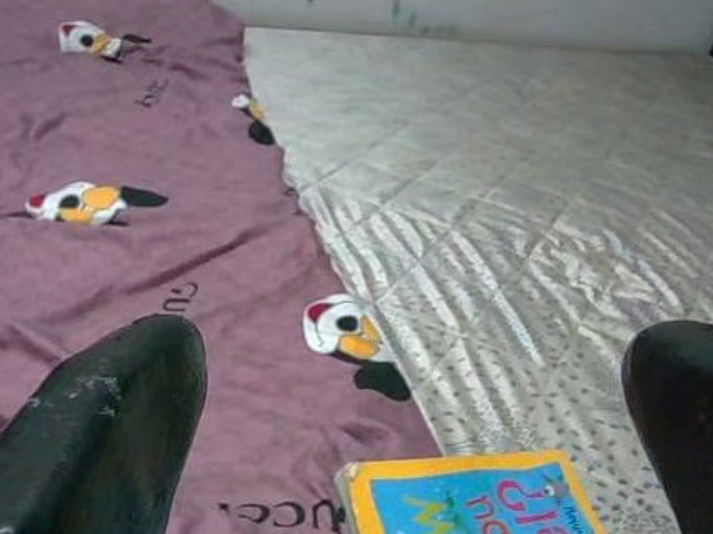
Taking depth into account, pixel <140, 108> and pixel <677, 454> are 36.8 in apart.
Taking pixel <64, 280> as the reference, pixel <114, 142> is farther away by 9.5 in.
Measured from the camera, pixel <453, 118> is 44.7 in away.
